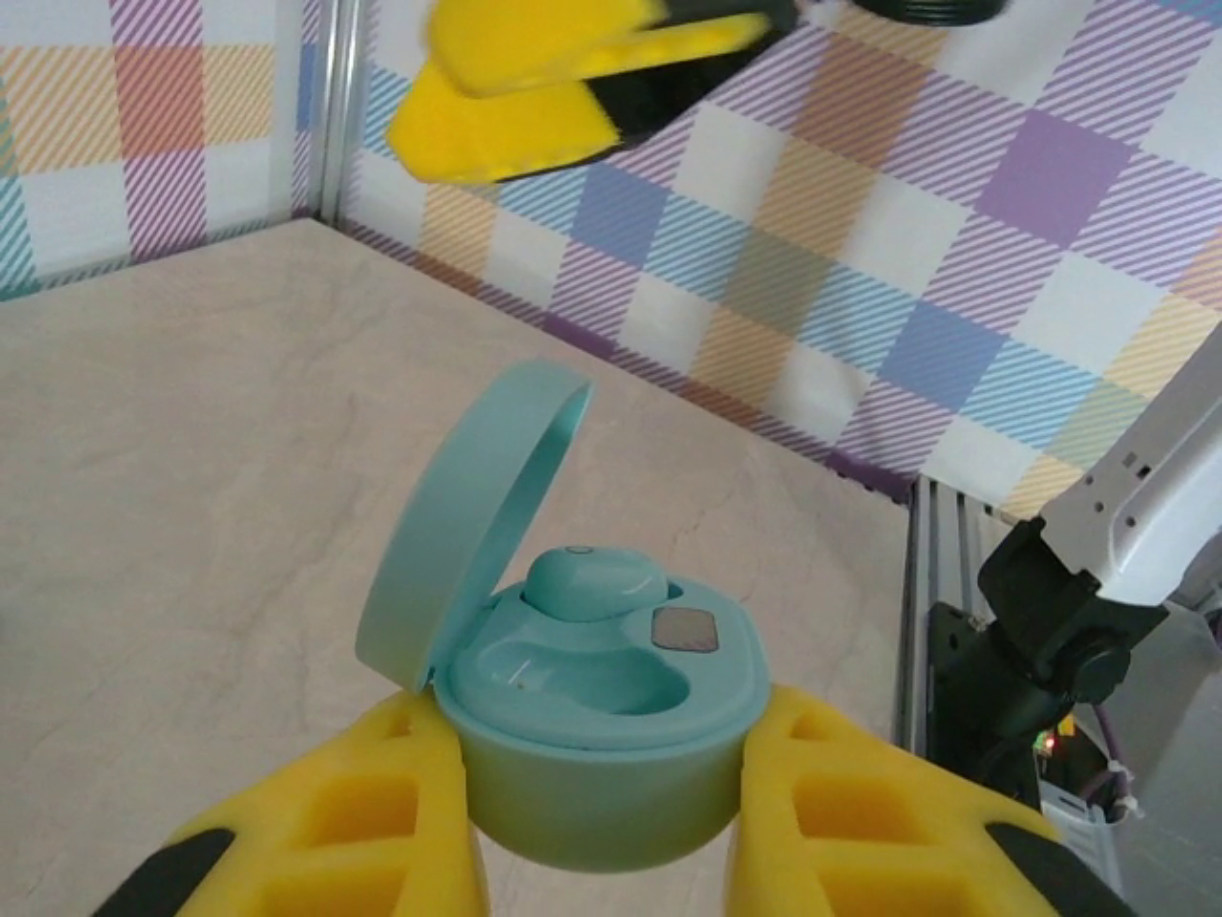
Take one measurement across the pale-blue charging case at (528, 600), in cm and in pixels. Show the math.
Actual size ≈ 4.9 cm
Opposite edges: (432, 461), (699, 848)
Size in pixels = √((699 − 432)² + (848 − 461)²) = 470 px
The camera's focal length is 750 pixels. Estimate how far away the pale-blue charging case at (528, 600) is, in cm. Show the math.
Distance = focal length × actual size ÷ size in pixels = 750 × 4.9 ÷ 470 = 7.8 cm
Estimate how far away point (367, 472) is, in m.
0.529
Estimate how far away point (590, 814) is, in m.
0.073
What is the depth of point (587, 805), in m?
0.073
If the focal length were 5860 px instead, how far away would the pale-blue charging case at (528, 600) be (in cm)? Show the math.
Distance = focal length × actual size ÷ size in pixels = 5860 × 4.9 ÷ 470 = 61.1 cm
